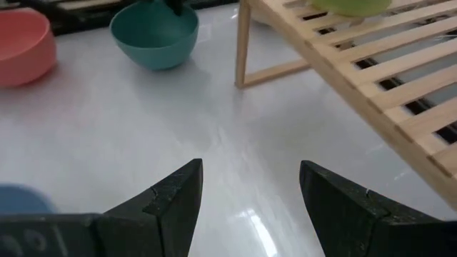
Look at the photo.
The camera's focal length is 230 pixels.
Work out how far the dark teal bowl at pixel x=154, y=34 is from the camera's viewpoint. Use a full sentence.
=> The camera is separated from the dark teal bowl at pixel x=154, y=34 by 46.6 centimetres.
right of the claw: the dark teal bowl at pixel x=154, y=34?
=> no
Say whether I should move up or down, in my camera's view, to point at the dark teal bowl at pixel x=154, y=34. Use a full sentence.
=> To face the dark teal bowl at pixel x=154, y=34 head-on, the arm should shift in its camera frame up.
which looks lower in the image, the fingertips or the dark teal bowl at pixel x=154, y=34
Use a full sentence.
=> In the image, the fingertips appear lower than the dark teal bowl at pixel x=154, y=34.
